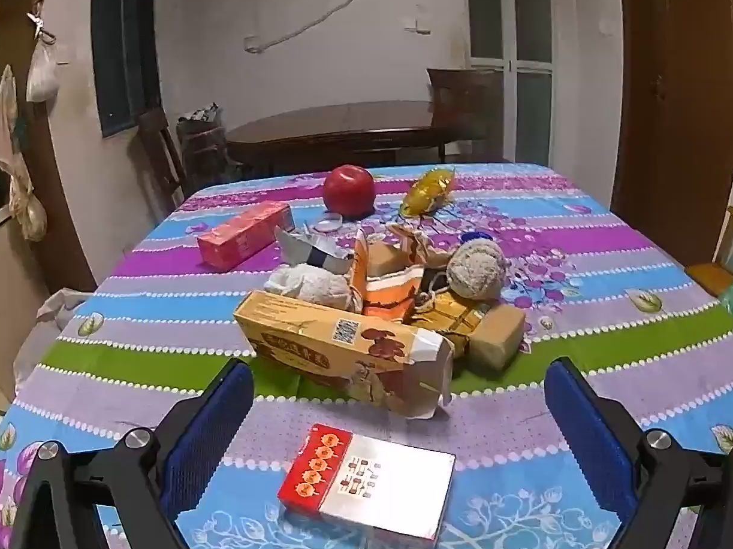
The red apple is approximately 7.2 cm in width.
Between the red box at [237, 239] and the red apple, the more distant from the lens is the red apple.
